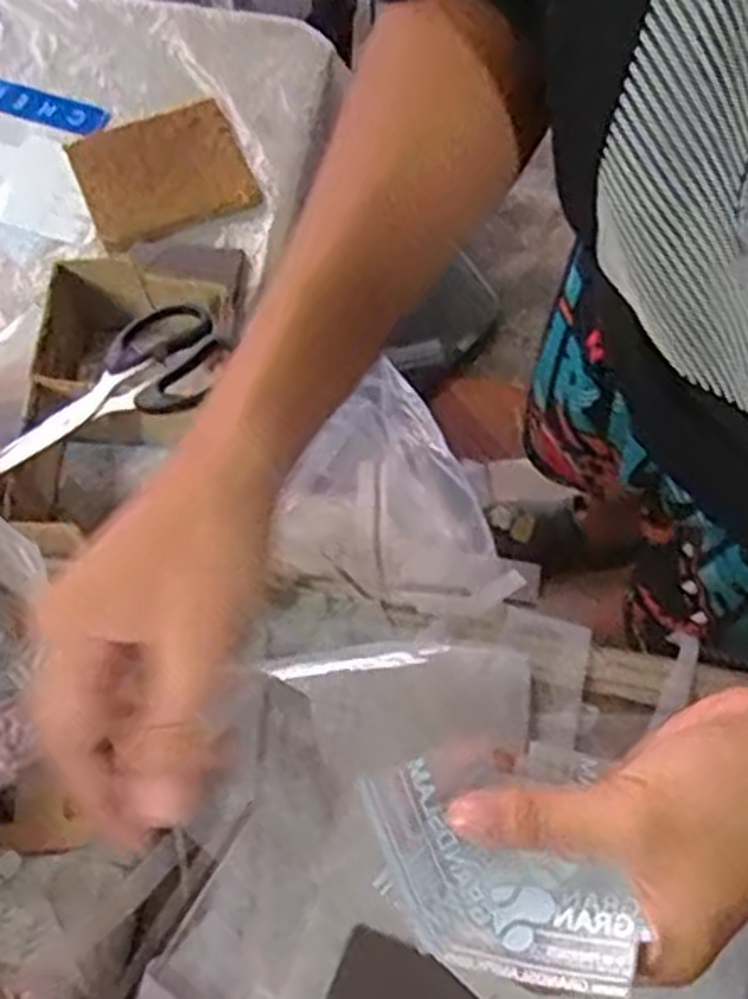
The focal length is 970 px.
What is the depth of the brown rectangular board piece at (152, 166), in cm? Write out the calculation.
Opposite edges: (84, 201), (242, 147)
True span ~ 11.5 cm
Apparent span = sqrt((242 - 84)**2 + (201 - 147)**2) = 167 px
Distance from the camera = focal length * true span / apparent span = 970 * 11.5 / 167 = 66.8 cm
